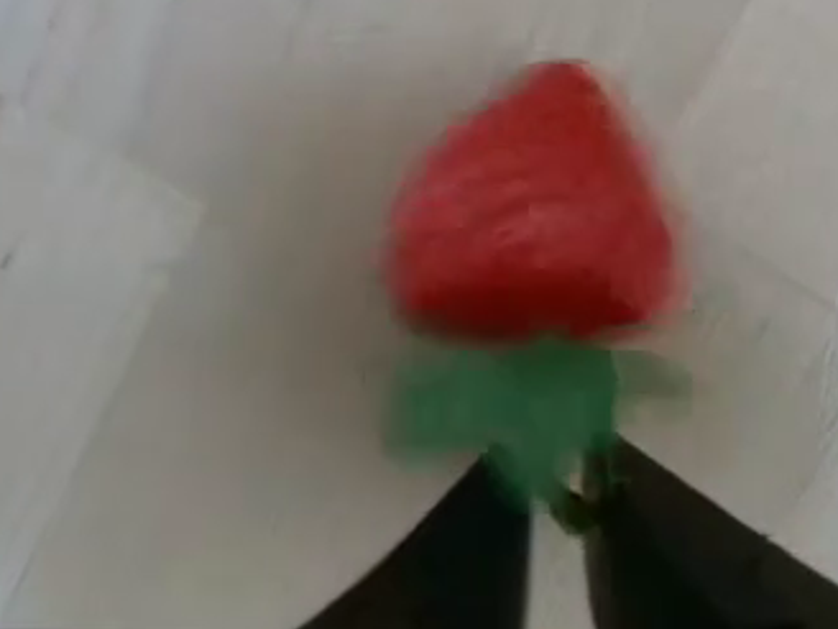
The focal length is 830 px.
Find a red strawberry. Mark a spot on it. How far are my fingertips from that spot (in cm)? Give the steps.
Where the fingertips would meet: pixel (531, 474), depth ≈ 11.0 cm
Red strawberry: pixel (530, 226), depth ≈ 9.3 cm
Ahead = object depth - fingertip depth = 9.3 - 11.0 = -1.7 cm
Right of the fingertips ≈ -0.2 cm
Down from the fingertips ≈ -3.1 cm
Total distance = √(ahead² + right² + down²) = √((-1.7)² + (-0.2)² + (-3.1)²) = 3.5 cm
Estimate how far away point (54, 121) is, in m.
0.094
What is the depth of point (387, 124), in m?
0.100
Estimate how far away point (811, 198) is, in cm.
11.1
